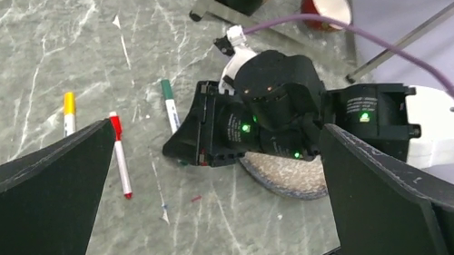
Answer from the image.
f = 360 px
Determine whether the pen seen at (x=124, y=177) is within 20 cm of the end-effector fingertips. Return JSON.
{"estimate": false}
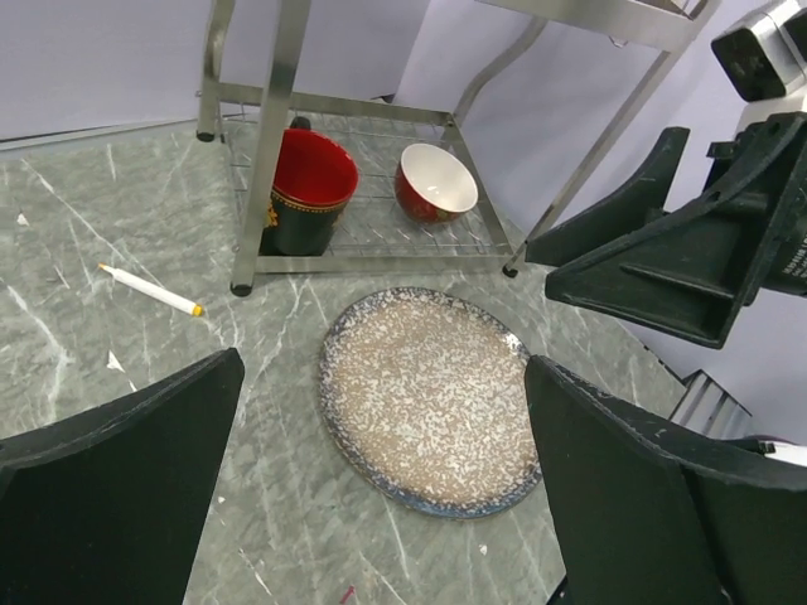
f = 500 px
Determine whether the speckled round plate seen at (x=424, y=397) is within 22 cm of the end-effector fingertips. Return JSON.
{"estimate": false}
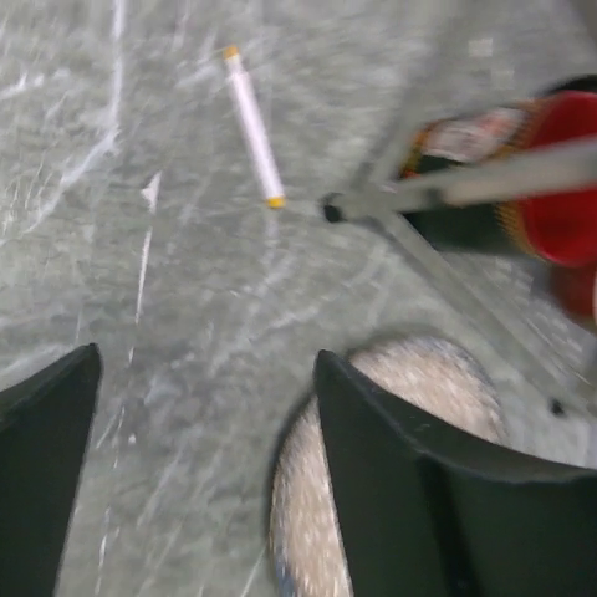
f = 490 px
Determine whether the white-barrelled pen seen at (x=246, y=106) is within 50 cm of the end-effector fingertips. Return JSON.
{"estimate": true}
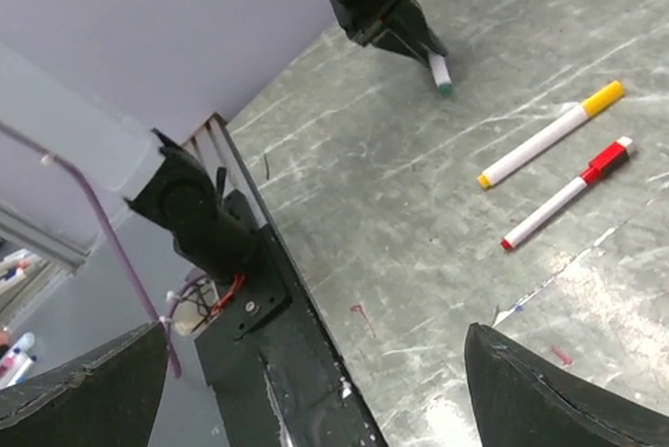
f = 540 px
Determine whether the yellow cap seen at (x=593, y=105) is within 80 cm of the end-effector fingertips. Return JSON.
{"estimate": true}
